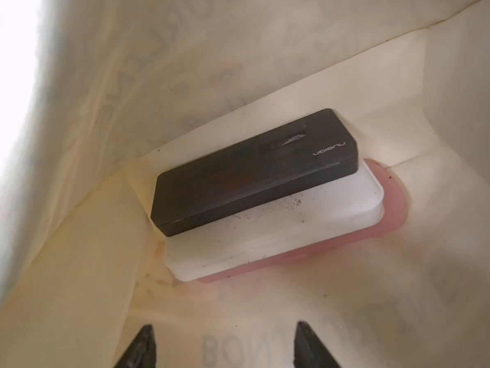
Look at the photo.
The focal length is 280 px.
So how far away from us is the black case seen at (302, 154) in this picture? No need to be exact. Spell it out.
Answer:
Twenty-five centimetres.
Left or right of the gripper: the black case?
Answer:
Right.
